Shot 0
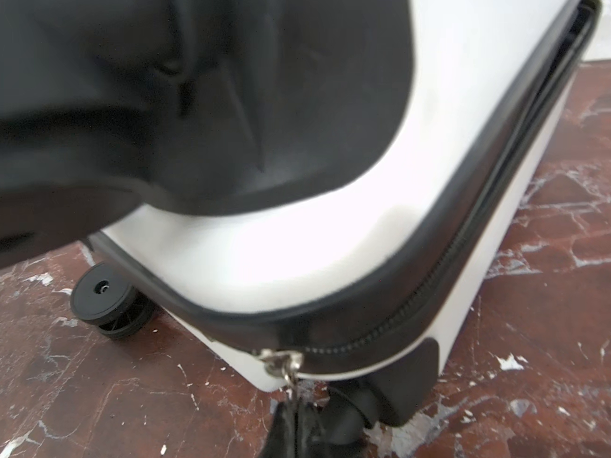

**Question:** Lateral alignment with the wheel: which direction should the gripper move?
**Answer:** Left

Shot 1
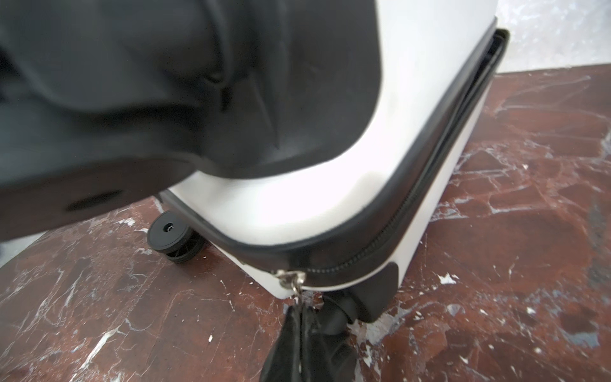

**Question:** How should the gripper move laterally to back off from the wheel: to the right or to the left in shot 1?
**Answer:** Right

